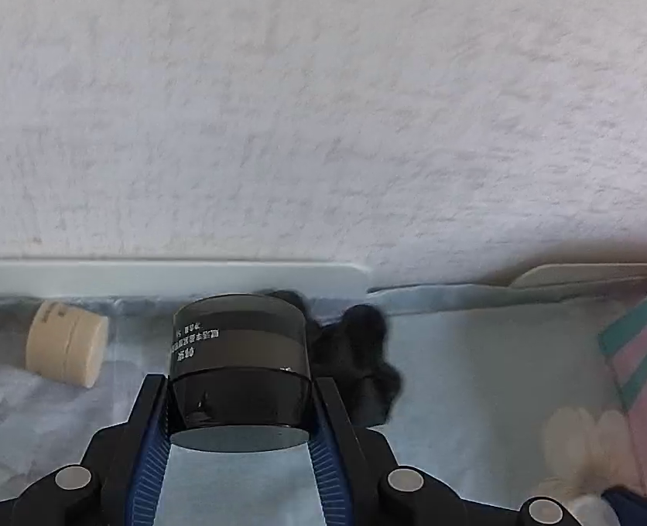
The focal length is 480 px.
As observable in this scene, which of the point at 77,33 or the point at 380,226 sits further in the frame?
the point at 380,226

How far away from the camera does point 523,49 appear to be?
0.149 metres

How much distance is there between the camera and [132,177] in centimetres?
16.9

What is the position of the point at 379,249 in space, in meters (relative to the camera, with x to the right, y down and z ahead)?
(0.026, -0.006, 0.224)

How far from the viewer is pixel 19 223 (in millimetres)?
173

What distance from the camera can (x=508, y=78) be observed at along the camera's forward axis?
0.159 metres

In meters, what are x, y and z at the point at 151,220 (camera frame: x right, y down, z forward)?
(-0.070, -0.018, 0.187)

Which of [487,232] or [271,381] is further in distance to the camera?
[487,232]

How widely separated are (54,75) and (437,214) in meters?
0.164

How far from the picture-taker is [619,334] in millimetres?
279

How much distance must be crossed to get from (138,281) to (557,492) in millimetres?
250

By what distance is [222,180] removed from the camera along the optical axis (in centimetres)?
17.8

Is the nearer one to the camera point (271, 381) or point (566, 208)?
point (271, 381)

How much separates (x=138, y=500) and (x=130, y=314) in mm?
150

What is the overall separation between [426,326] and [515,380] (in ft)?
0.213

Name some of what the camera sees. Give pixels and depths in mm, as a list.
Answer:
- small beige jar (66,344): 178 mm

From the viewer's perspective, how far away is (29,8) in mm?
109

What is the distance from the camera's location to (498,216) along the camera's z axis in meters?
0.218
